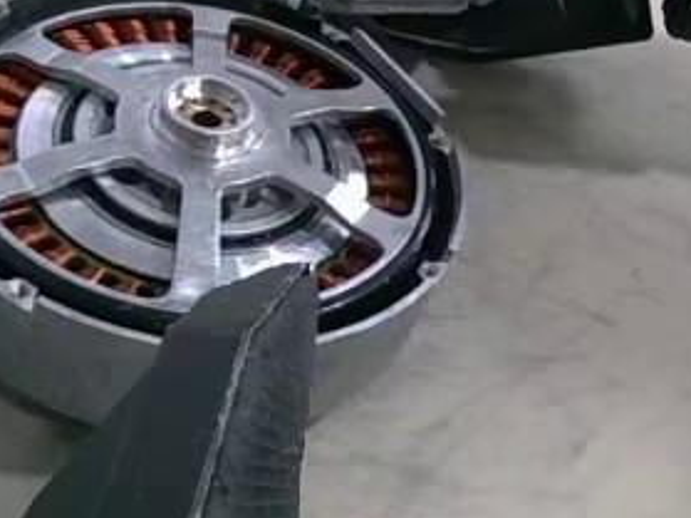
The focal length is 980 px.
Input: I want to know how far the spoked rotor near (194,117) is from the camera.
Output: 15.9 cm from the camera.
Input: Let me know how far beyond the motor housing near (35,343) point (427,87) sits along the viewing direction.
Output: Around 9.8 cm deeper.
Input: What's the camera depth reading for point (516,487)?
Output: Somewhere near 16.1 cm.
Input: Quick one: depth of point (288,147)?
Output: I'd say 16.2 cm.
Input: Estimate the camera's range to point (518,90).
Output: The camera is 23.8 cm from point (518,90).
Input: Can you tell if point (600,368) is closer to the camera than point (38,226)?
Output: No.
